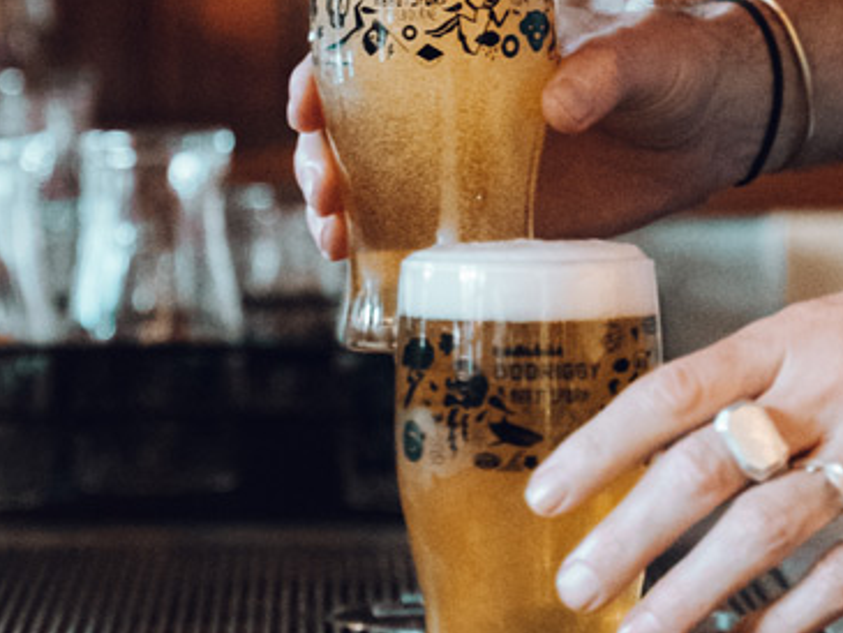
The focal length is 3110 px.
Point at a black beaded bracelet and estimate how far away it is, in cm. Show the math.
Location: (774, 84)
Endpoints: (754, 3), (754, 181)
Size in the image = 181 - 3 = 178 px
Physical size ≈ 6.7 cm
Distance = focal length × physical size / size in the image = 3110 × 6.7 / 178 = 117.1 cm
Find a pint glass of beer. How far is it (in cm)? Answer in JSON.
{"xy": [479, 518], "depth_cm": 80.1}
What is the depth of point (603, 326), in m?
0.79
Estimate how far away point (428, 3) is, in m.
0.89
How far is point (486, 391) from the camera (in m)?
0.79
